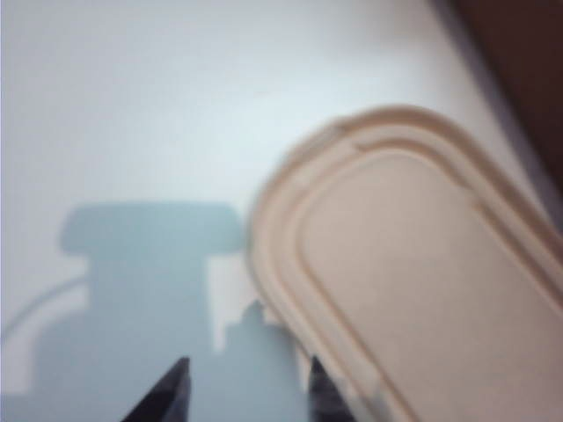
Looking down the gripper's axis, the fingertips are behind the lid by nine centimetres.
